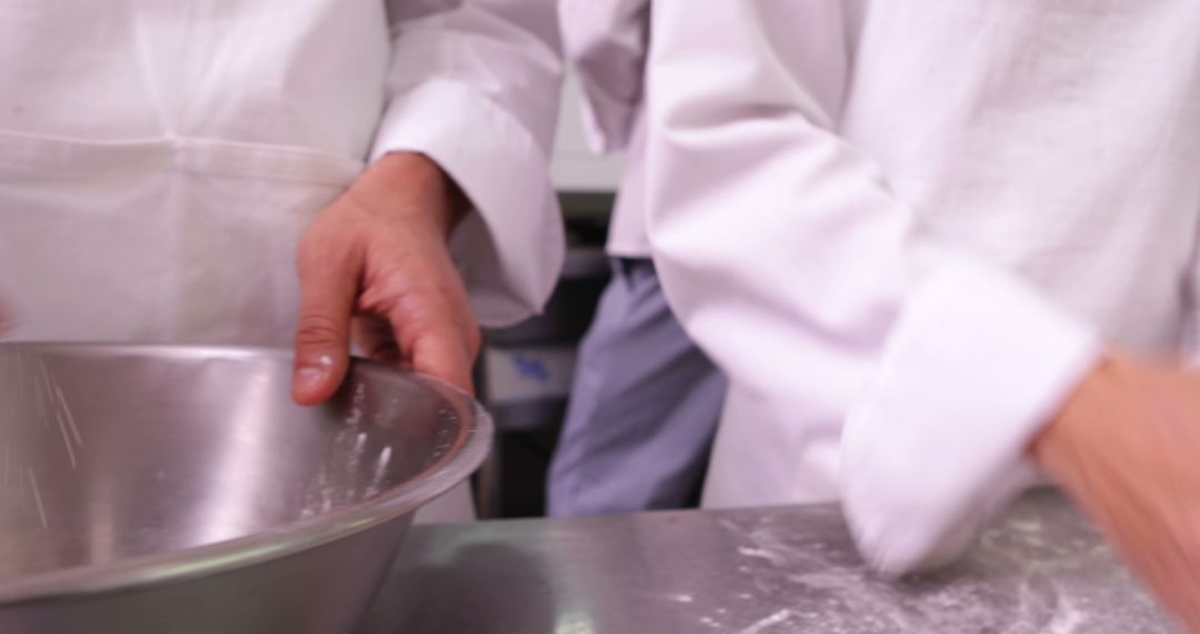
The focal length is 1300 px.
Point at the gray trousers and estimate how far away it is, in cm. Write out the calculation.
Pixel: (636, 407)
Edges: (619, 511), (653, 266)
Size in pixels = sqrt((653 - 619)^2 + (511 - 266)^2) = 247 px
Physical size ≈ 22.0 cm
Distance = focal length * physical size / size in pixels = 1300 * 22.0 / 247 = 115.8 cm
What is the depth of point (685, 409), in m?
1.144
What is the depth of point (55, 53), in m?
0.617
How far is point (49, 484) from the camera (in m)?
0.593
